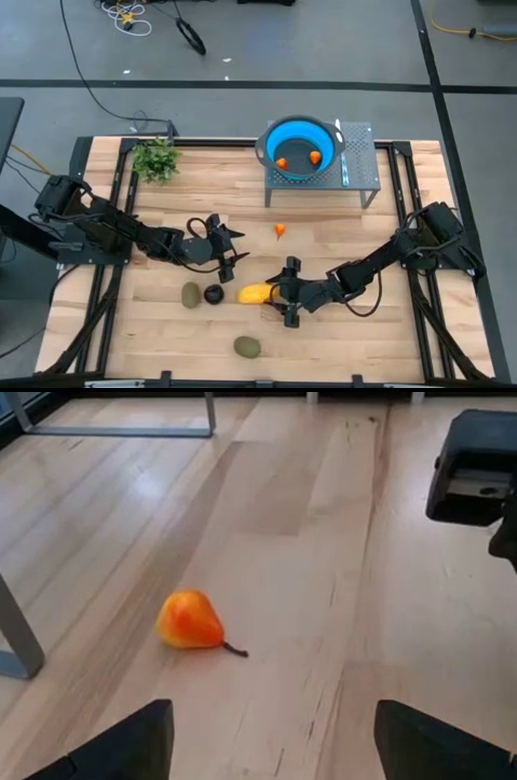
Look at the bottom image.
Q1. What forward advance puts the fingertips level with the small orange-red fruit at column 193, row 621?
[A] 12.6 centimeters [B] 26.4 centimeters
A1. [A] 12.6 centimeters

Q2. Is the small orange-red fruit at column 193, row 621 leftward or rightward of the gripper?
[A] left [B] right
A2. [A] left

